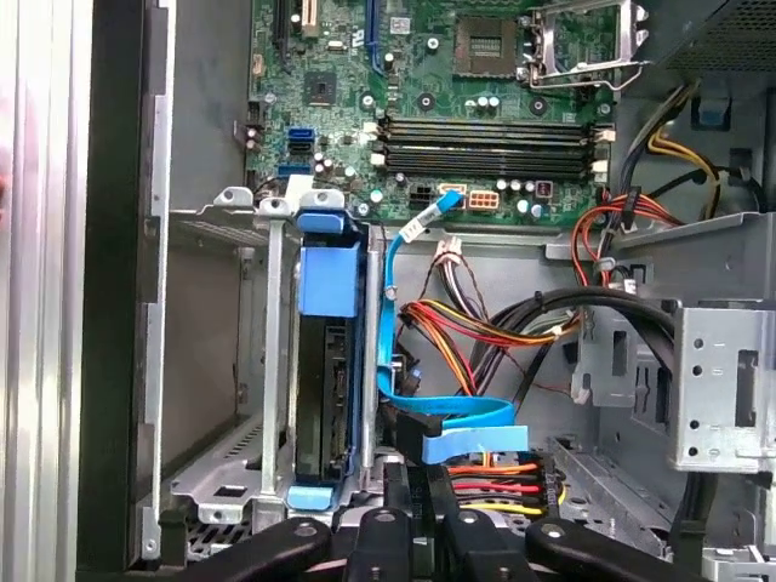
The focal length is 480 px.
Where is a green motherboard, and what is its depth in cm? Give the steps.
Pixel: (392, 100)
Edges: (250, 113), (611, 113)
Apparent size = 611 − 250 = 361 px
Actual size ≈ 23.9 cm
Depth = focal length × actual size / apparent size = 480 × 23.9 / 361 = 31.8 cm
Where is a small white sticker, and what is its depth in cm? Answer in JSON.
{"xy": [400, 24], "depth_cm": 32.0}
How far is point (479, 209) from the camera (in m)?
0.314
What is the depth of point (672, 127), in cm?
32.2
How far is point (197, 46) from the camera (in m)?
0.244
